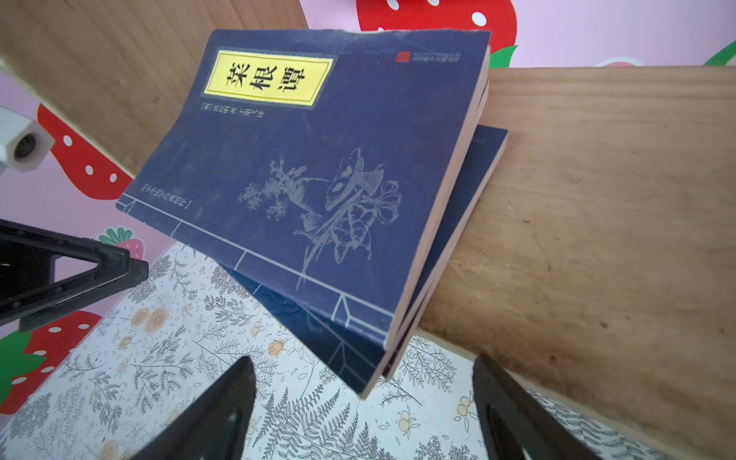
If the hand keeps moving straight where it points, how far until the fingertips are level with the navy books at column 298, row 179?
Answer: Roughly 0.050 metres
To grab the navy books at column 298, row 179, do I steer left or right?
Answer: Left
